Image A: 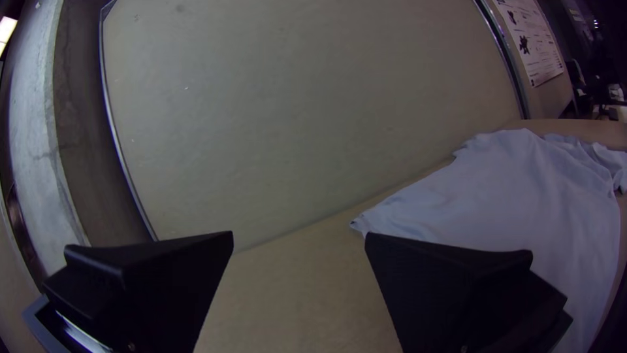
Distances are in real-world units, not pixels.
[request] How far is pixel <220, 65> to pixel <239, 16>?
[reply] 0.159m.
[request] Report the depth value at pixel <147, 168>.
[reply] 0.523m.
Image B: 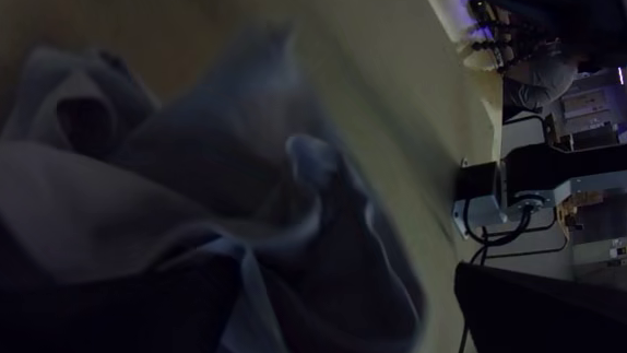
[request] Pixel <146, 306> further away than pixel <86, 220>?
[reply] No.
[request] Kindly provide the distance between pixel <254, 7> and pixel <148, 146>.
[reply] 0.161m.
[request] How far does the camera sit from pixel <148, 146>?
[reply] 0.170m.
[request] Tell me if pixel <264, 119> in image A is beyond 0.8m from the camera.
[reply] No.
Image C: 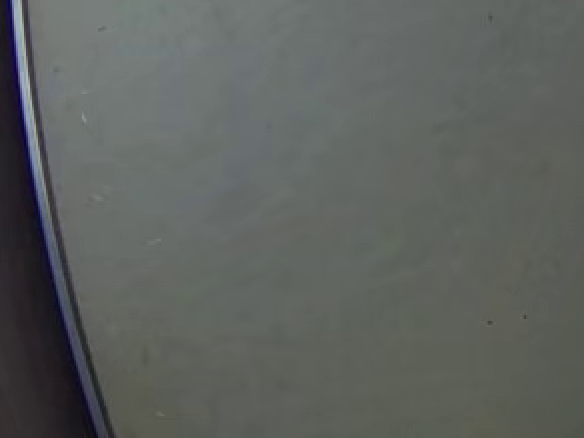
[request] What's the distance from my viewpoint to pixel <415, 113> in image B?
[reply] 0.438m.
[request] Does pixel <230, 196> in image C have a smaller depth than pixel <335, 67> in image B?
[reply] No.
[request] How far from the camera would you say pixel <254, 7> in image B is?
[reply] 0.274m.
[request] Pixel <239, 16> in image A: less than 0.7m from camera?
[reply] Yes.
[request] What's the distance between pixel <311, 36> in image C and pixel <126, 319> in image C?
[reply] 0.300m.
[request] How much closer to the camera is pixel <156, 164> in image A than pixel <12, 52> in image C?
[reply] 0.106m.
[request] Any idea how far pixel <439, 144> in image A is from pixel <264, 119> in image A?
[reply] 0.519m.
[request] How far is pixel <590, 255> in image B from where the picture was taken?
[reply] 3.823m.
